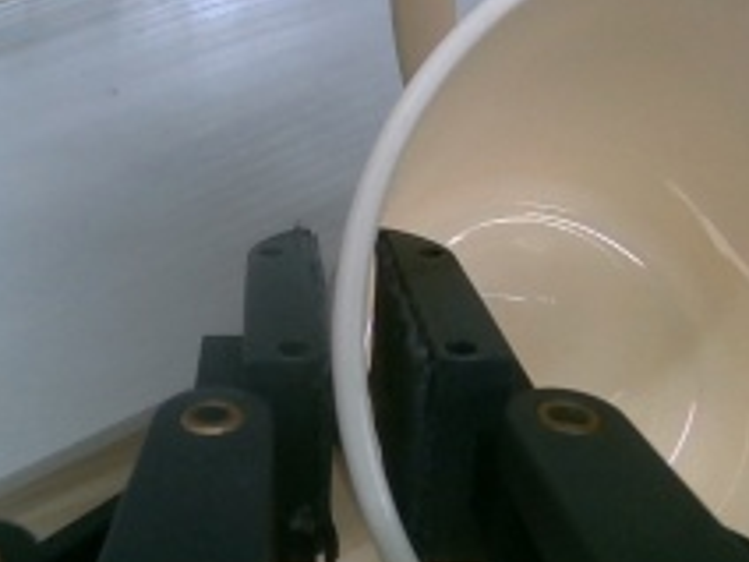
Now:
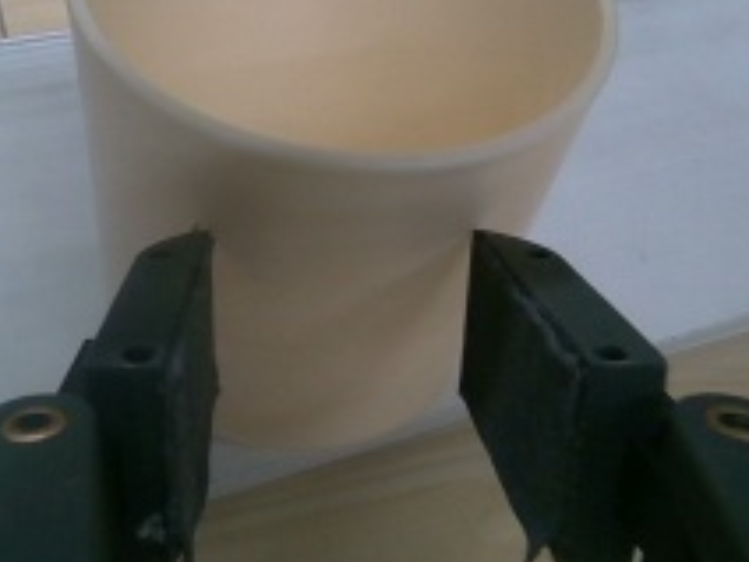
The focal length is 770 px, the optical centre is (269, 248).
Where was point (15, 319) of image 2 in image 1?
[28, 262]
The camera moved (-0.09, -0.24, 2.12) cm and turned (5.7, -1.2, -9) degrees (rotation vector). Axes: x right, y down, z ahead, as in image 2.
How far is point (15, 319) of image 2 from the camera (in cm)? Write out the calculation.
In image 1: (28, 262)
Lens distortion: small
With the camera's turn undone = (28, 262) rotated by (-5.7, 1.2, 9) degrees = (39, 302)
Parallax in x = 39 − 15 = 24 px
Pixels from centre = 39 − 269 = -230 px
Depth = (focal length × move right − pixels from centre × move ahead) ÷ parallax = (770 × (-0.09) − (-230) × 2.12) ÷ 24 = (-69.3 − (-487.6)) ÷ 24 = 418.3 ÷ 24 = 17.4 cm
